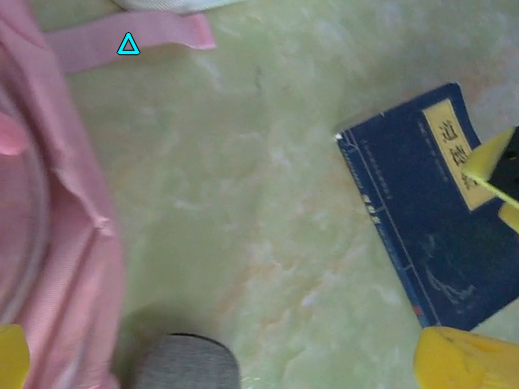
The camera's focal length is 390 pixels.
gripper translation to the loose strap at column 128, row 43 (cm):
left: 6.0, then up: 3.9, then forward: 19.3
